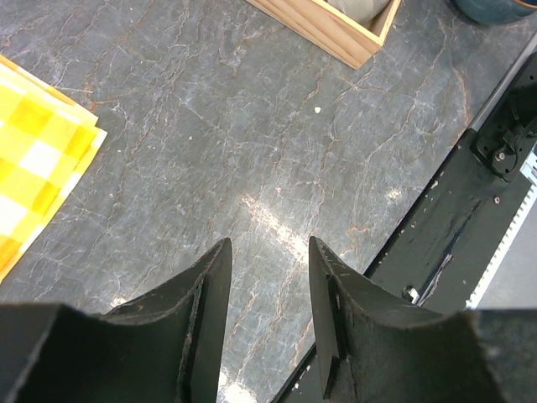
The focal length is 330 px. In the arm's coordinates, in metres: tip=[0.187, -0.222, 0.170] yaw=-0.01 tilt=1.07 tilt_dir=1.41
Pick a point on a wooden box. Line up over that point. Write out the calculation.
Wooden box: at (314, 18)
Going straight down, the gripper lands at: (226, 252)
Gap right in the image ≈ 0.079 m
Gap up in the image ≈ 0.229 m
Image right, in the arm's axes = (cos(yaw), sin(yaw)) = (cos(-0.01), sin(-0.01)) = (1.000, -0.010)
Image up, in the arm's axes = (-sin(yaw), cos(yaw)) = (0.010, 1.000)
Move = gap right · image right + gap up · image up = 0.079 · (1.000, -0.010) + 0.229 · (0.010, 1.000) = (0.081, 0.228) m
Target = tip + move = (0.187, -0.222) + (0.081, 0.228) = (0.268, 0.006) m
Length of the move = √(0.081² + 0.228²) = 0.242 m
Lined up before moving (within 0.02 m)? 0.242 ≥ 0.02, so no
